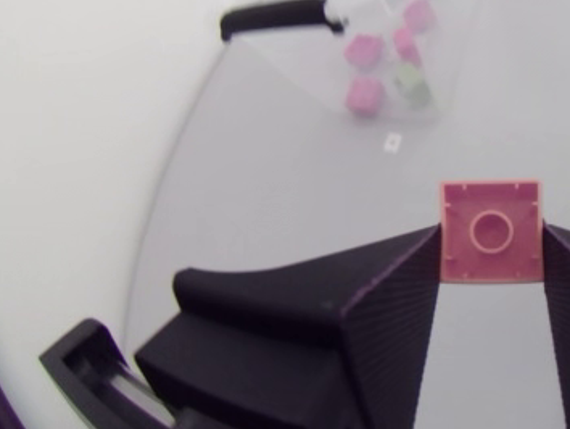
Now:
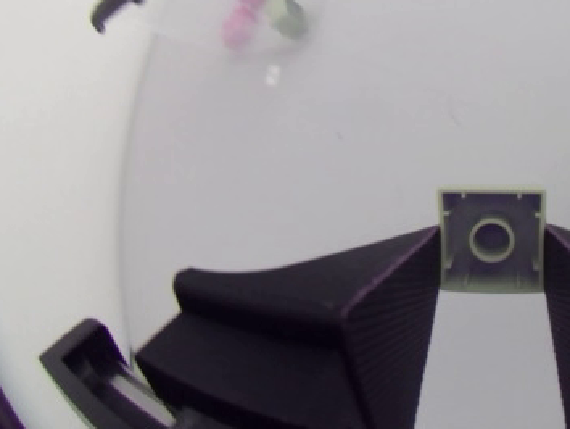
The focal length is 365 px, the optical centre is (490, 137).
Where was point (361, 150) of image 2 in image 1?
hidden
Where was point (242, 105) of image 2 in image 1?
[350, 166]
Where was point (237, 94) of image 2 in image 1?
[343, 154]
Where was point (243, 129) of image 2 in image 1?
[352, 191]
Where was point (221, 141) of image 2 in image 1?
[317, 196]
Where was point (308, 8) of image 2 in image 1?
[435, 89]
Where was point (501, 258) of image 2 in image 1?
moved
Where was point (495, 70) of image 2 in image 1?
out of view
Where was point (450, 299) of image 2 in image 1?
out of view
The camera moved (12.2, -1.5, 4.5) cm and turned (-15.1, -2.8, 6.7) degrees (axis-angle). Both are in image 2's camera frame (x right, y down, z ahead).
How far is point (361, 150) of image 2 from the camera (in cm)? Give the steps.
In image 1: hidden, so can't triangulate
Estimated depth ≈ 25.4 cm
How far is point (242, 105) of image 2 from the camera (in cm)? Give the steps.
In image 1: (350, 166)
Lens distortion: too large to triangulate
Estimated depth ≈ 29.7 cm
